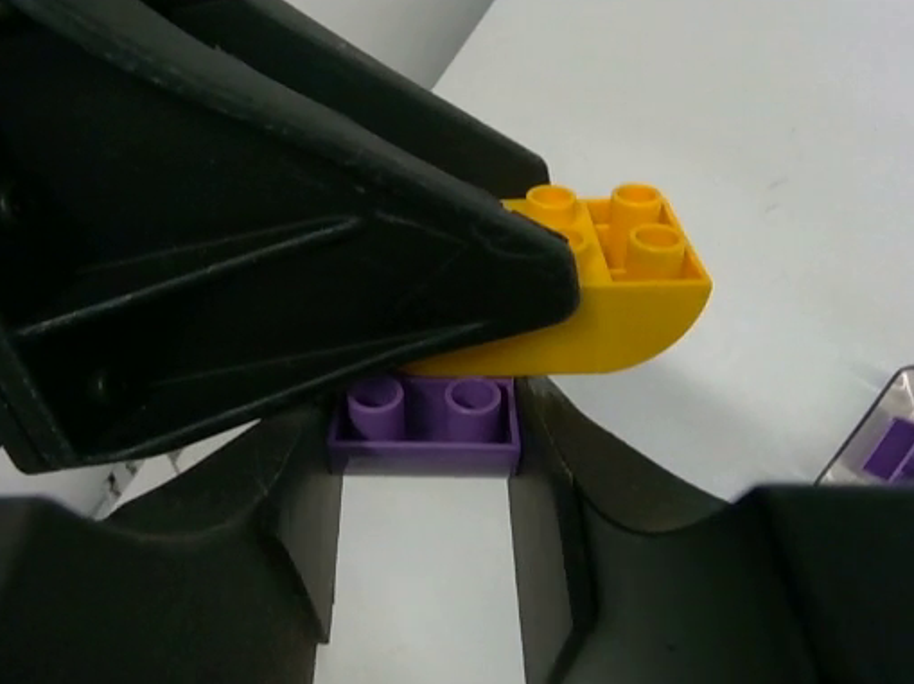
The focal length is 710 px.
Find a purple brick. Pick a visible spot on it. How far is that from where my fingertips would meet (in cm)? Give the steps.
Where the fingertips would meet: at (424, 376), depth ≈ 14.9 cm
Purple brick: at (395, 422), depth ≈ 11.8 cm
Ahead = object depth - fingertip depth = 11.8 - 14.9 = -3.1 cm
Right of the fingertips ≈ -0.4 cm
Down from the fingertips ≈ 0.3 cm
Total distance = sqrt(ahead^2 + right^2 + down^2) = sqrt((-3.1)^2 + (-0.4)^2 + 0.3^2) = 3.1 cm
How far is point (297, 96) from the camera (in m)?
0.101
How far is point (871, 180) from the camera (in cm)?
40.7
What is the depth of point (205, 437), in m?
0.110
